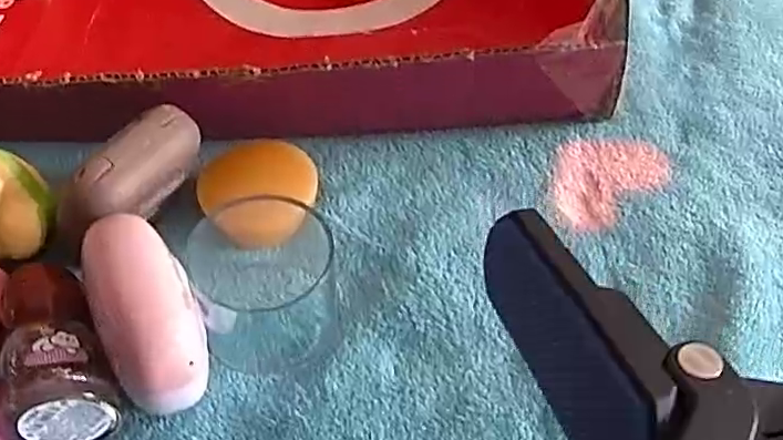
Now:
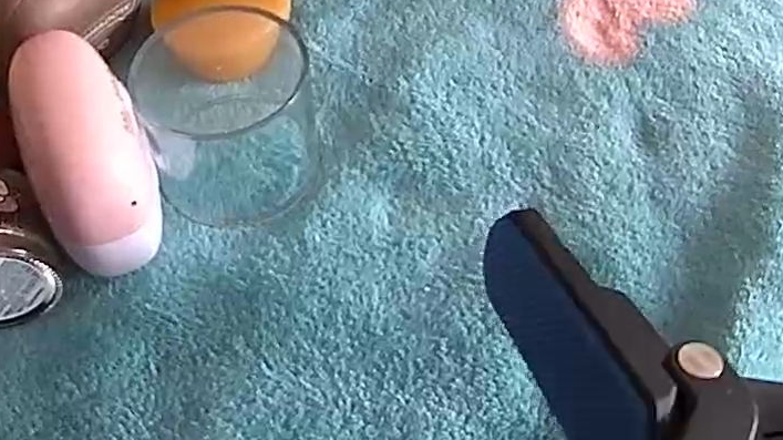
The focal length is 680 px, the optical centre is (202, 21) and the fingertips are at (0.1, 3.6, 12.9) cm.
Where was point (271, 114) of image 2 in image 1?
[302, 291]
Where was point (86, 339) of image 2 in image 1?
out of view
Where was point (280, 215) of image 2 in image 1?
[305, 366]
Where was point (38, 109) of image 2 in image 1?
[105, 277]
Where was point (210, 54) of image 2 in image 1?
[249, 229]
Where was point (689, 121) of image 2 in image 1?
[655, 282]
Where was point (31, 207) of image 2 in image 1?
[99, 358]
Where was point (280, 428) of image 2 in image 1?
out of view
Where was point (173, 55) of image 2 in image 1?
[217, 230]
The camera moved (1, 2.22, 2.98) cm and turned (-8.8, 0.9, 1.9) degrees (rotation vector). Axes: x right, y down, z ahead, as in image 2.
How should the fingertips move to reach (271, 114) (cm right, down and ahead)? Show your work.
Same point in image 1: (302, 291)
Lens distortion: too large to triangulate
Depth ~ 16.3 cm
Right of the camera = (x - centre x) * depth / focal length = (271 - 202) * 16.3 / 680 = 1.7 cm
Down from the camera = (y - centre y) * depth / focal length = (114 - 21) * 16.3 / 680 = 2.2 cm
Offset = (right, down, depth) - fingertips = (1.7, 2.2, 16.3) - (0.1, 3.6, 12.9) = (1.6, -1.4, 3.4) cm
Between the fingers? no
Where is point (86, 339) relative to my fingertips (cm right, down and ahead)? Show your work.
Same point in image 1: out of view, so can't triangulate
Depth ~ 13.2 cm
Right of the camera ~ -2.5 cm
Down from the camera ~ 6.8 cm
Offset = (right, down, depth) - fingertips = (-2.5, 6.8, 13.2) - (0.1, 3.6, 12.9) = (-2.6, 3.2, 0.3) cm
Between the fingers? no
